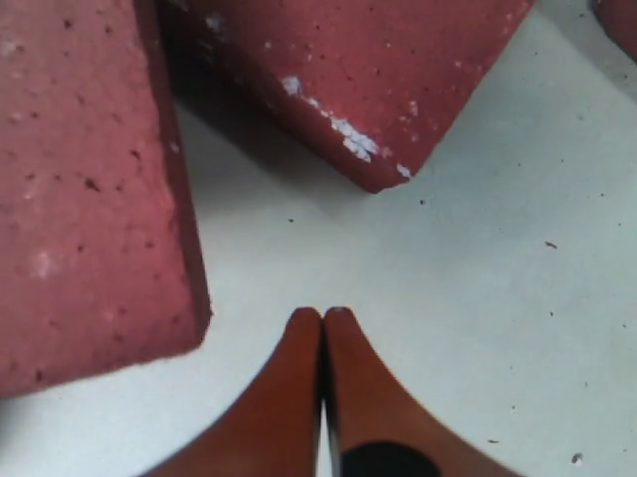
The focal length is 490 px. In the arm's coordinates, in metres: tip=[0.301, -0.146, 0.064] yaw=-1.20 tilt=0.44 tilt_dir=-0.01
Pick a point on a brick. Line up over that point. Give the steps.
Brick: at (368, 79)
Spot straight below the gripper: (288, 307)
Gap right in the image: about 0.016 m
Gap up in the image: about 0.071 m
Image right, in the arm's axes = (cos(yaw), sin(yaw)) = (cos(-1.20), sin(-1.20)) = (0.362, -0.932)
Image up, in the arm's axes = (-sin(yaw), cos(yaw)) = (0.932, 0.362)
Move = gap right * image right + gap up * image up = 0.016 * (0.362, -0.932) + 0.071 * (0.932, 0.362) = (0.072, 0.011) m
Target = tip + move = (0.301, -0.146) + (0.072, 0.011) = (0.373, -0.135) m
Length of the move = sqrt(0.072^2 + 0.011^2) = 0.073 m
Lined up before the move (within 0.02 m)? 0.073 >= 0.02, so no
